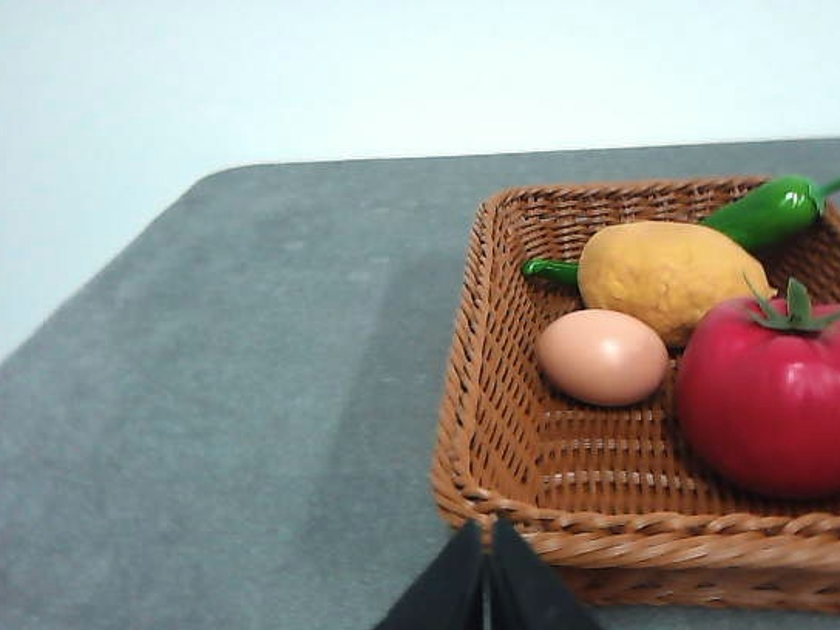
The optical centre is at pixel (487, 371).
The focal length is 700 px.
If the gripper's fingertips are the origin and the axes are the camera's (x right, y down, z forward), what are the egg's coordinates in centimetres?
(4.9, -3.7, 18.4)
